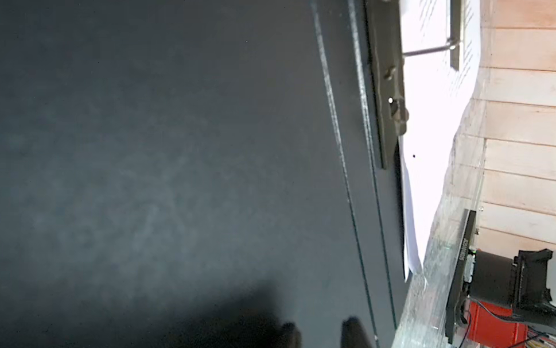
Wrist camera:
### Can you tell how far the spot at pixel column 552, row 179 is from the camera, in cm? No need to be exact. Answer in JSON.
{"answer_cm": 73}

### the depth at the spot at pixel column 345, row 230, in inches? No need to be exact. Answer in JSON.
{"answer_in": 5}

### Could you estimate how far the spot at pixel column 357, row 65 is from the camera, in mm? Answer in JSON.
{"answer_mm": 102}

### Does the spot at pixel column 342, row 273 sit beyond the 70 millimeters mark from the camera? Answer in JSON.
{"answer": true}

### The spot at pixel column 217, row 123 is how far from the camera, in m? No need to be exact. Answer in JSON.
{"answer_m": 0.06}

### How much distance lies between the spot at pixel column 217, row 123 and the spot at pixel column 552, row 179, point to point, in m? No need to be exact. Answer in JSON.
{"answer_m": 0.88}

